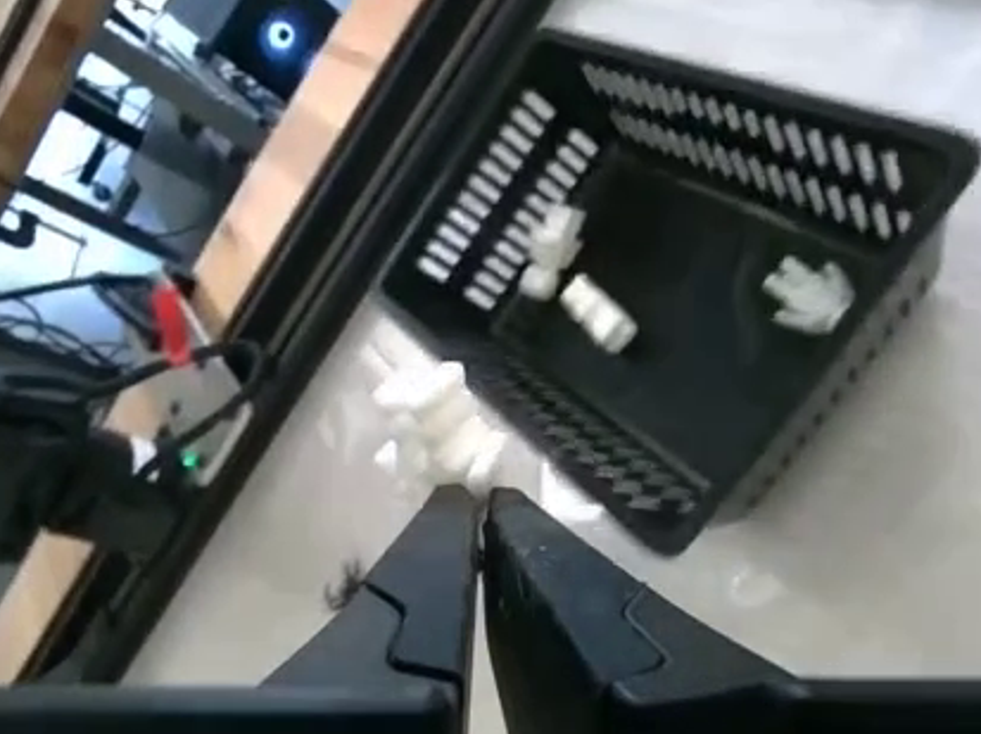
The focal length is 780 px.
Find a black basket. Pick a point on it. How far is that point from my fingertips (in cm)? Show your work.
Where the fingertips would meet: pixel (493, 532), depth ~ 10.9 cm
Black basket: pixel (732, 174), depth ~ 24.2 cm
Forward = object depth - fingertip depth = 24.2 - 10.9 = 13.3 cm
Right of the fingertips ~ 8.8 cm
Down from the fingertips ~ -9.0 cm
Straight-line distance = sqrt(forward**2 + right**2 + down**2) = sqrt(13.3**2 + 8.8**2 + (-9.0)**2) = 18.3 cm
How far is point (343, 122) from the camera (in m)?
0.440
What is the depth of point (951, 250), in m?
0.205
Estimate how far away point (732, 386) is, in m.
0.229
